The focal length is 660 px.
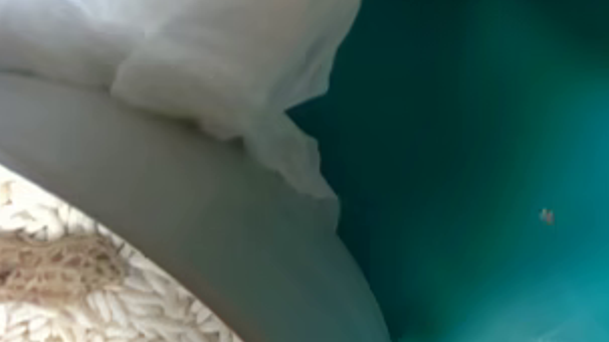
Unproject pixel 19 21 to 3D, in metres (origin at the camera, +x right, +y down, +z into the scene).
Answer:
(-0.032, -0.017, 0.083)

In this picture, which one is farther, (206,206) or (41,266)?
(41,266)

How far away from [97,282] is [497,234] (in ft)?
0.200

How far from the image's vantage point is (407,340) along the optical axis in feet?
0.347

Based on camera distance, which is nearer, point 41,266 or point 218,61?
point 218,61

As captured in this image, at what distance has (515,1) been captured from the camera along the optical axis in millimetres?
84

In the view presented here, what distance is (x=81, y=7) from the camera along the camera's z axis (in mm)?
81

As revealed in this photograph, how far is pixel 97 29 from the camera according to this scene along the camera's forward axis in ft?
0.268

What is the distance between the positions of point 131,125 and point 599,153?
2.44 inches

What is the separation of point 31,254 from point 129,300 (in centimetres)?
1.6

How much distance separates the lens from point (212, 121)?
3.48 inches

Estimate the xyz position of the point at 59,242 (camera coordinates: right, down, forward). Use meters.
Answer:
(-0.036, 0.011, 0.103)

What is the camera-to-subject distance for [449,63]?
8.9cm

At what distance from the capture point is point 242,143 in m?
0.092

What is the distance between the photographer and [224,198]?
0.084m

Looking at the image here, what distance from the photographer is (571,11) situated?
8.2 centimetres

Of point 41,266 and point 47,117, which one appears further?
point 41,266

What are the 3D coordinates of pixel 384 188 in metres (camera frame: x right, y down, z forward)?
(0.012, 0.003, 0.098)

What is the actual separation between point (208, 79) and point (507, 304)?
56mm
